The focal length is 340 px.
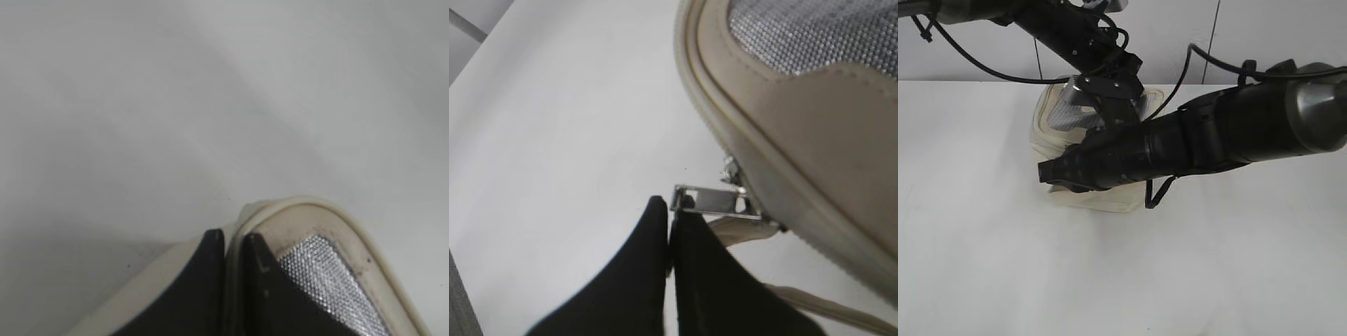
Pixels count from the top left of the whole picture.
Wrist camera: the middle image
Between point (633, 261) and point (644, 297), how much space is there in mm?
15

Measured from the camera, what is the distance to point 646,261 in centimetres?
8.0

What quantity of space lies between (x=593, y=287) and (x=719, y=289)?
0.025m

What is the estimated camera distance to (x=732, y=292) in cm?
6.7

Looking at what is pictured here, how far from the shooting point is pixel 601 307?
0.063 m

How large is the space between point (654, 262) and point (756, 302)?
26 millimetres

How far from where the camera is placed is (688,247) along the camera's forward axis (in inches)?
3.38

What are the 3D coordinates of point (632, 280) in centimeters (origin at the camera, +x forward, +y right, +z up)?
(7.2, -0.9, -2.6)

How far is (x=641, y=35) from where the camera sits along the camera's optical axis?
0.287 m

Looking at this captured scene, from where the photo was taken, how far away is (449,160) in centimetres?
38.0

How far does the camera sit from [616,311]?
61 millimetres

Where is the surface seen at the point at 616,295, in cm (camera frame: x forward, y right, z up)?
(6.7, -1.1, -2.7)

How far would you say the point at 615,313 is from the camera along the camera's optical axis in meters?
0.060
